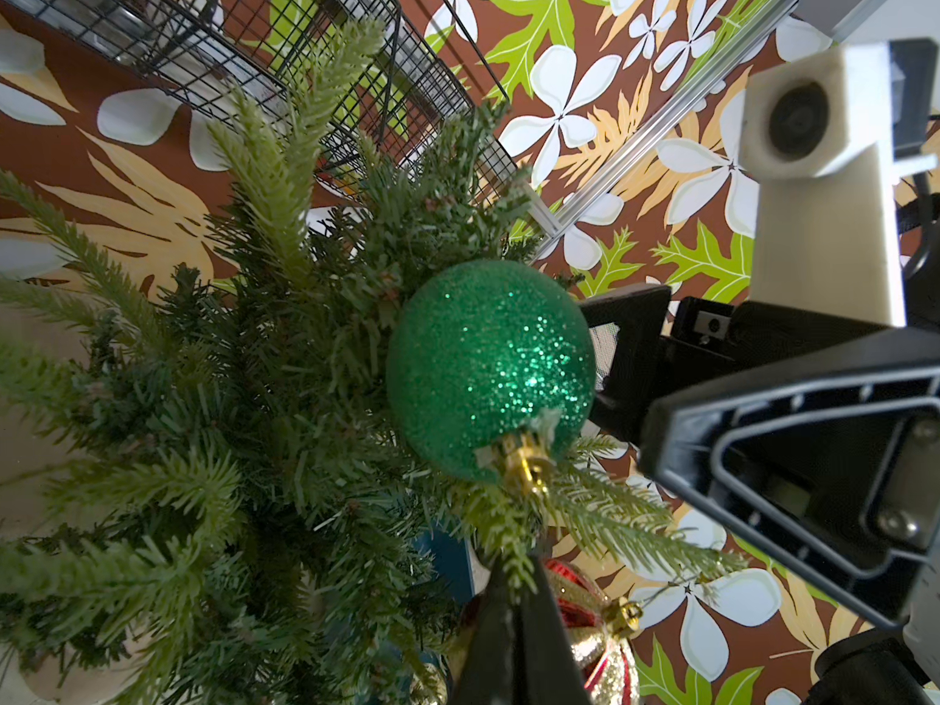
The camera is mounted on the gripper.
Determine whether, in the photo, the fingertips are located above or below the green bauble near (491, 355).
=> The fingertips appear below the green bauble near (491, 355) in the photo.
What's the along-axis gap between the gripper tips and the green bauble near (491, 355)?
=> The green bauble near (491, 355) is 25 mm ahead.
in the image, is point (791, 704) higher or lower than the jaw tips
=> In the image, point (791, 704) appears lower than the jaw tips.
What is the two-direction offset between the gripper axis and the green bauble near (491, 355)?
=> Move 6 mm left and 43 mm up.
